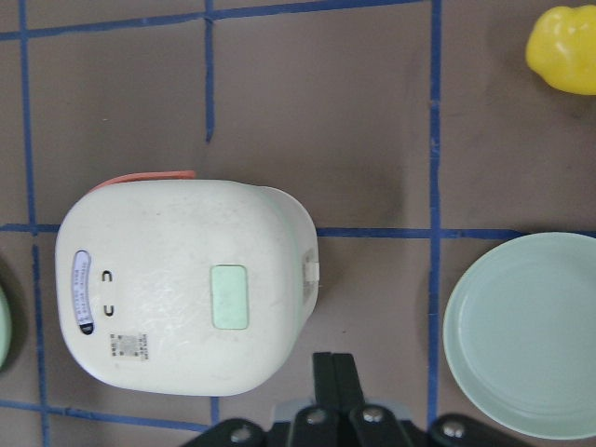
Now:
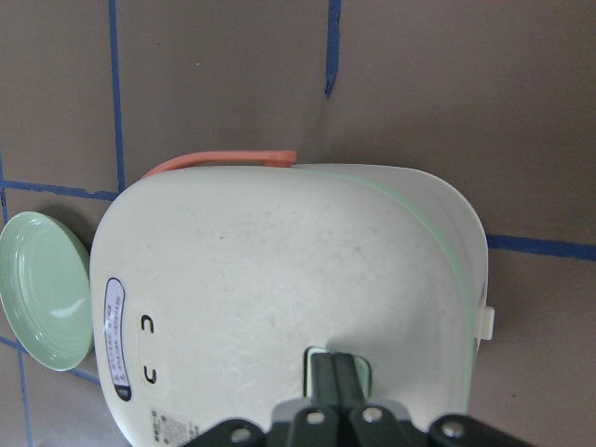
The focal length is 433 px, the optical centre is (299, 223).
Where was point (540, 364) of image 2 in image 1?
[356, 306]
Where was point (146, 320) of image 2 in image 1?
[106, 274]
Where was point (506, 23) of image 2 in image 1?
[315, 100]
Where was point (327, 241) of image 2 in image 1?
[219, 208]
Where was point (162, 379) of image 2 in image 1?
[118, 310]
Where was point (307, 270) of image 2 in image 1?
[210, 224]
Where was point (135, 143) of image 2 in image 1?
[46, 182]
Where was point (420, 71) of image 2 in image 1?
[268, 127]
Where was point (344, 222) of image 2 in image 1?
[227, 198]
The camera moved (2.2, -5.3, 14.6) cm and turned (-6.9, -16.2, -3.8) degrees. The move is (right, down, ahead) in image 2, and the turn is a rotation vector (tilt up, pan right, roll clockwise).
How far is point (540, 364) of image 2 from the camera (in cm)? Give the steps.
Match in image 1: (356, 306)
Lens distortion: small
Corrected for the turn = (356, 306) rotated by (6.9, 16.2, 3.8) degrees = (482, 265)
Parallax in y = 265 − 364 = -99 px
Pixels from centre = 265 − 223 = 42 px
Depth = (focal length × move down − pixels from centre × move ahead) ÷ parallax = (433 × (-5.3) − 42 × 14.6) ÷ (-99) = (-2294.9 − 613.2) ÷ (-99) = -2908.1 ÷ (-99) = 29.4 cm
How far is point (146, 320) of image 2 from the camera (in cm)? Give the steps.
Match in image 1: (106, 274)
Lens distortion: small
Corrected for the turn = (106, 274) rotated by (6.9, 16.2, 3.8) degrees = (239, 211)
Parallax in y = 211 − 320 = -109 px
Pixels from centre = 211 − 223 = -12 px
Depth = (focal length × move down − pixels from centre × move ahead) ÷ parallax = (433 × (-5.3) − (-12) × 14.6) ÷ (-109) = (-2294.9 − (-175.2)) ÷ (-109) = -2119.7 ÷ (-109) = 19.4 cm
